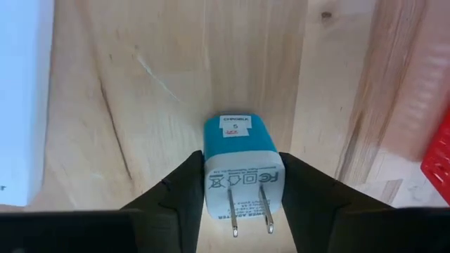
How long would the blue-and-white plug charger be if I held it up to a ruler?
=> around 4.8 cm
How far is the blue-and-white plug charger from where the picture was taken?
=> around 8.9 cm
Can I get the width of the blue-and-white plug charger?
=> around 3.2 cm
